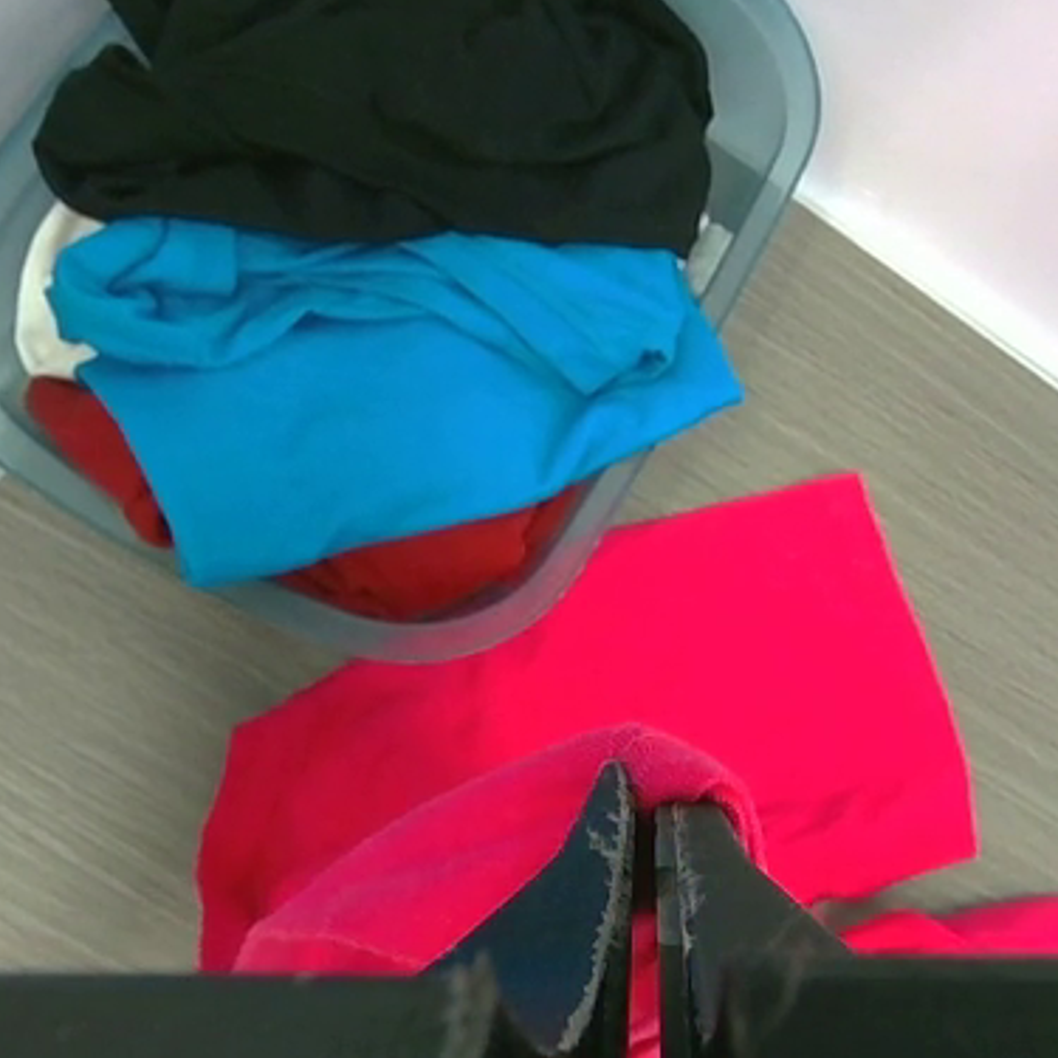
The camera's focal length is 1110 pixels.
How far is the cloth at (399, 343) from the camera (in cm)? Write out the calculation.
Physical size ≈ 22.1 cm
Endpoints: (117, 419), (681, 269)
Size in the image = √((681 - 117)² + (419 - 269)²) = 584 px
Distance = focal length · physical size / size in the image = 1110 · 22.1 / 584 = 42.0 cm
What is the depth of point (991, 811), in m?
0.537
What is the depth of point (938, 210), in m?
0.550
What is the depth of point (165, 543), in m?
0.364
